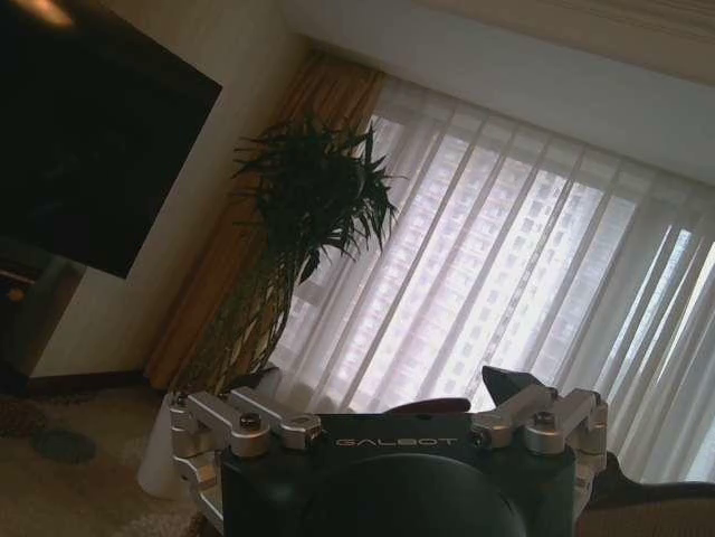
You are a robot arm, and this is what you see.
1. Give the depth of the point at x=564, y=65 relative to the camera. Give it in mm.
1717 millimeters.
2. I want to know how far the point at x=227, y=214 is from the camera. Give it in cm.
The depth is 261.3 centimeters.
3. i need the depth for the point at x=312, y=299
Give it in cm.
262.2 centimeters.
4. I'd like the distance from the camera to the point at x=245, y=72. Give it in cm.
Around 229.0 centimeters.
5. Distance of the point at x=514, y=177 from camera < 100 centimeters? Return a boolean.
False
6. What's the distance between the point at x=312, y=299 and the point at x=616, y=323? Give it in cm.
Somewhere around 163.7 centimeters.
